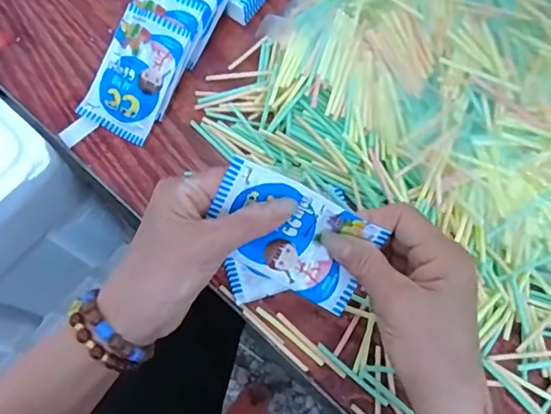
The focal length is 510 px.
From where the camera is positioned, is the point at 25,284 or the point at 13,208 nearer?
the point at 13,208

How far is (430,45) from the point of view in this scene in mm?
397

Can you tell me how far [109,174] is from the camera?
43.0 centimetres

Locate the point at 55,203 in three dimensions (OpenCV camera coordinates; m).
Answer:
(-0.196, -0.003, 0.455)

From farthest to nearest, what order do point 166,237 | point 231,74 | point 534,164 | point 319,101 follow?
point 231,74
point 319,101
point 534,164
point 166,237

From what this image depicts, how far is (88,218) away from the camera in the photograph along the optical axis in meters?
0.503

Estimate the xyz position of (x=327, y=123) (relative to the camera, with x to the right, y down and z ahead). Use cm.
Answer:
(4.1, -6.7, 40.7)

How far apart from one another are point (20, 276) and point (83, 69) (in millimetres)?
199

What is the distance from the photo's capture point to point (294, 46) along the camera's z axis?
41.5cm

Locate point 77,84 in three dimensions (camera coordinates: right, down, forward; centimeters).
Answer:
(-17.3, -10.7, 44.7)

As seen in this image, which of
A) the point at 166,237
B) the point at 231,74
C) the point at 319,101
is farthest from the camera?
the point at 231,74

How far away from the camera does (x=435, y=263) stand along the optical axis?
10.89 inches

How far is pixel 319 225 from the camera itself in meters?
0.314

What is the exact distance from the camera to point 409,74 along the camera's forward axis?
15.78 inches

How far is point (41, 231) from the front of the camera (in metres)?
0.462

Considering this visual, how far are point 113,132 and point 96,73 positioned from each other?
0.054m

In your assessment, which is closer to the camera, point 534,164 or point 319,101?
point 534,164

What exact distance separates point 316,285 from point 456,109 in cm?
18.0

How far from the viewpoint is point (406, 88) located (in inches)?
15.73

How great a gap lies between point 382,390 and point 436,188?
0.153m

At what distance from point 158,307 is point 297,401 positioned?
0.730 meters

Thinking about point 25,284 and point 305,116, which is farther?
point 25,284

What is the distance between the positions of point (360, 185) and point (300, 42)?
127 millimetres
